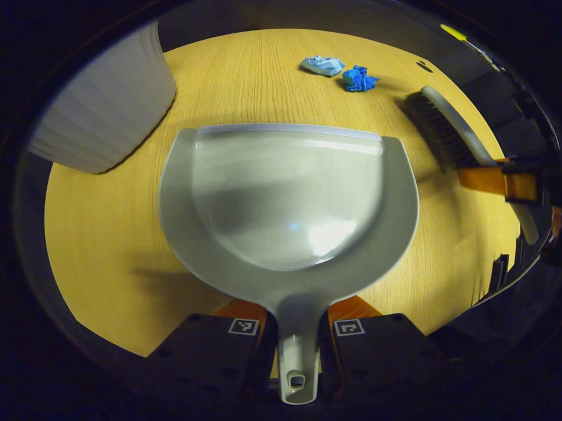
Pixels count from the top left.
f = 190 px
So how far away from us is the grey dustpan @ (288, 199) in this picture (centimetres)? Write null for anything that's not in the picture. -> 14.1 centimetres
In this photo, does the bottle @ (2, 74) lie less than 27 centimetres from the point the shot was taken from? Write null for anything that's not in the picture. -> null
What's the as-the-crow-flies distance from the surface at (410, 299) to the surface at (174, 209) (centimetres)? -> 23.6 centimetres
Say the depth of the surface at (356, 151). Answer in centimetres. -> 14.3 centimetres
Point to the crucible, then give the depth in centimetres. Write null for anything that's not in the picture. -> null
